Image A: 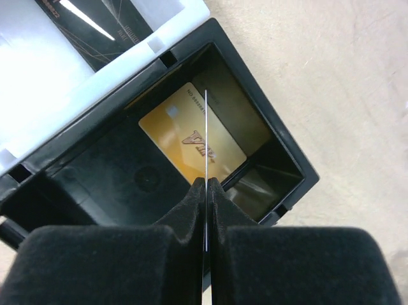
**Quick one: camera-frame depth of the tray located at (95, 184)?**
About 19.6 centimetres

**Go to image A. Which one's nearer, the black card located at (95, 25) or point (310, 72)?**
The black card located at (95, 25)

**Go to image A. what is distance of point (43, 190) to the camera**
About 18.6 centimetres

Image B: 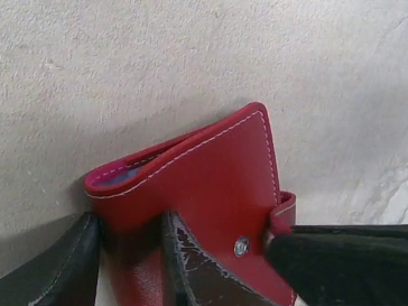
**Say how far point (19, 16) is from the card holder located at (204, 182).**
About 7.9 centimetres

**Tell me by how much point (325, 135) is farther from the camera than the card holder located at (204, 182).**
About 6.3 centimetres

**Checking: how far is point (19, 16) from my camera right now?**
About 11.6 centimetres

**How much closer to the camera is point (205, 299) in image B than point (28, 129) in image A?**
4.0 centimetres

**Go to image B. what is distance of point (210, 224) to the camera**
About 15.8 centimetres

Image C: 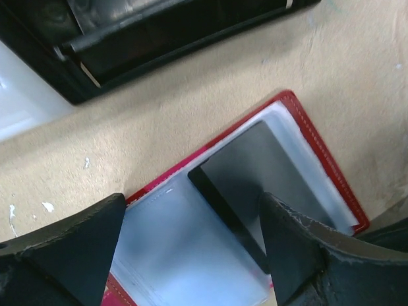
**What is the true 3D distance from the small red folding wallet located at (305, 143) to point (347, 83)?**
About 4.2 centimetres

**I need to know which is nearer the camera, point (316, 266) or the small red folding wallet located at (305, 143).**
Point (316, 266)

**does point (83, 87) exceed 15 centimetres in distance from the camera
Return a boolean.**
False

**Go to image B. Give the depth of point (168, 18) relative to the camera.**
About 14.5 centimetres

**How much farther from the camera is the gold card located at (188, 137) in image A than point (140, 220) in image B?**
7.0 centimetres

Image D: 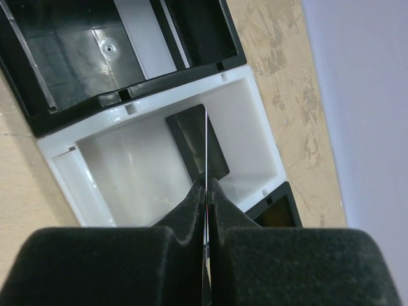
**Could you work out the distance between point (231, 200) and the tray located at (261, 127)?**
About 7.4 centimetres

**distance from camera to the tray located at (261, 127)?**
About 24.0 centimetres

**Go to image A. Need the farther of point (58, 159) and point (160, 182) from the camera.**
Point (160, 182)

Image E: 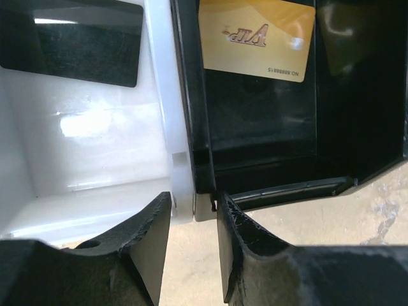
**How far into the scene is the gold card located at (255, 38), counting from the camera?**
About 18.6 centimetres

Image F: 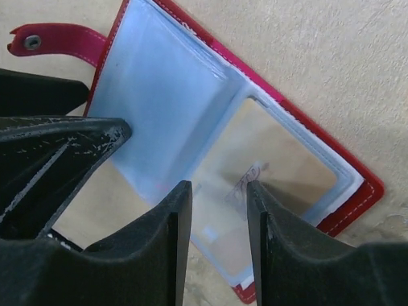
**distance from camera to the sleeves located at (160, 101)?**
About 16.4 centimetres

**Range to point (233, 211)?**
About 16.7 centimetres

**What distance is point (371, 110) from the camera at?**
About 12.1 centimetres

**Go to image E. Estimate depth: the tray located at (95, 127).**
About 19.1 centimetres

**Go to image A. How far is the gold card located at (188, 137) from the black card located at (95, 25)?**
About 10.7 centimetres

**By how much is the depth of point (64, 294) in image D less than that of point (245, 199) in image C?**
12.6 centimetres

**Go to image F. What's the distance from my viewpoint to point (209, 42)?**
About 15.0 centimetres

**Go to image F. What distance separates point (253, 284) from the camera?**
About 17.6 centimetres

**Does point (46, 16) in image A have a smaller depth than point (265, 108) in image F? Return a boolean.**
False

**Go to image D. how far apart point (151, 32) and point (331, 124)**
About 35.0 centimetres

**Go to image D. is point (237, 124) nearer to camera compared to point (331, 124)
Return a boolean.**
True

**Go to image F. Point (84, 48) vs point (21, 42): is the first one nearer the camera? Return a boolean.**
False

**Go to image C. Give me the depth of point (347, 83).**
About 14.8 centimetres

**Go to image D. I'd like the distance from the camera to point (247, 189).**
About 24.5 centimetres

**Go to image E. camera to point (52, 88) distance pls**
About 18.0 centimetres

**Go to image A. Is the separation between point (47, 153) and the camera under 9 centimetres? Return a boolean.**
False

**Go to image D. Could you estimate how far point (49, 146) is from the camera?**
About 17.3 centimetres

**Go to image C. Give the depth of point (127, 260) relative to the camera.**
About 15.8 centimetres

